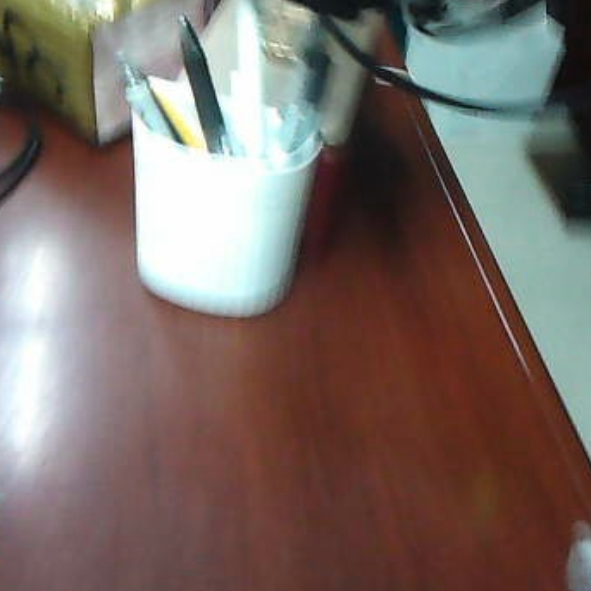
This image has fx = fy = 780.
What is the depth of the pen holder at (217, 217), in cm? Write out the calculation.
Physical size ≈ 8.2 cm
Edges: (136, 208), (299, 235)
Size in pixels = √((299 − 136)² + (235 − 208)²) = 165 px
Distance = focal length × physical size / size in pixels = 780 × 8.2 / 165 = 38.8 cm
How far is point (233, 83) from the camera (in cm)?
40.9
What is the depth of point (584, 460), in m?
0.395
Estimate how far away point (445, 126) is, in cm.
180.3
